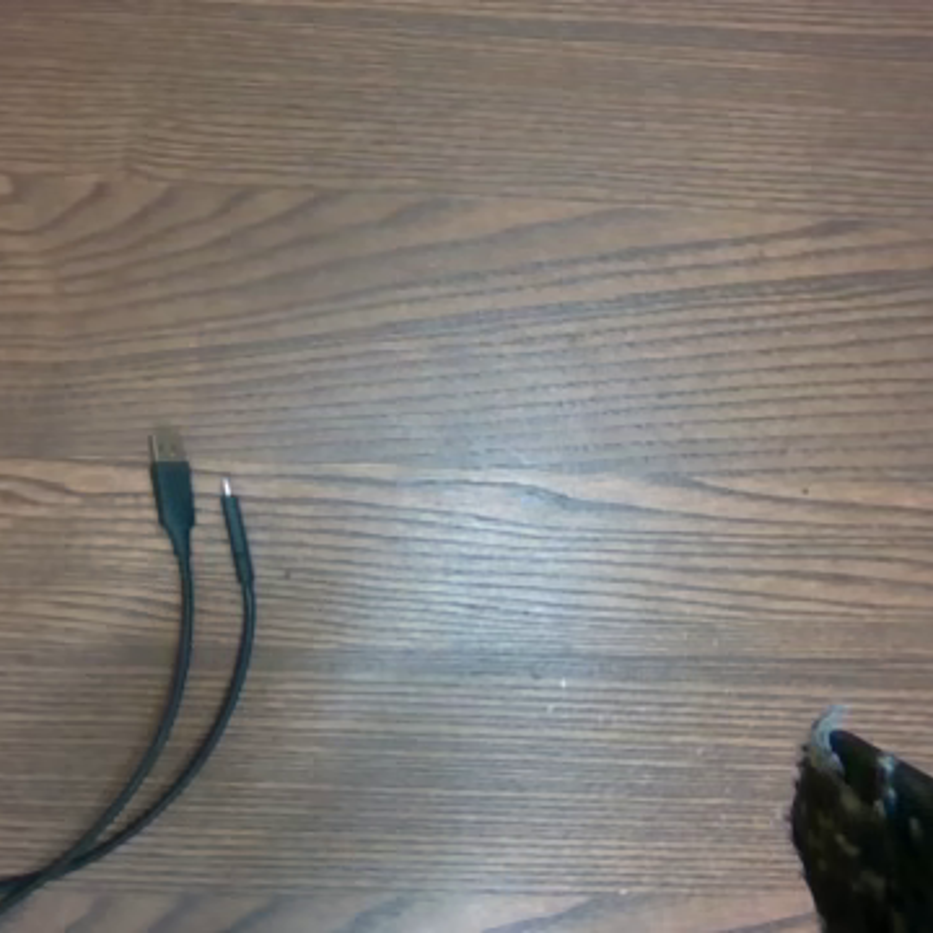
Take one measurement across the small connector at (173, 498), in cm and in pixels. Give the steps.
Actual size: about 5.2 cm
Edge pixels: (166, 430), (180, 556)
Size in pixels = sqrt((180 - 166)^2 + (556 - 430)^2) = 127 px
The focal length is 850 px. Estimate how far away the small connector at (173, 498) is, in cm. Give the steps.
Depth = focal length * actual size / size in pixels = 850 * 5.2 / 127 = 34.8 cm
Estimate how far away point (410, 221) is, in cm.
36.4
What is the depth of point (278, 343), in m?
0.350
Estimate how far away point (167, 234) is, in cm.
35.6
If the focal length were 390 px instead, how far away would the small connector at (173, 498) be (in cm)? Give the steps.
Depth = focal length * actual size / size in pixels = 390 * 5.2 / 127 = 16.0 cm
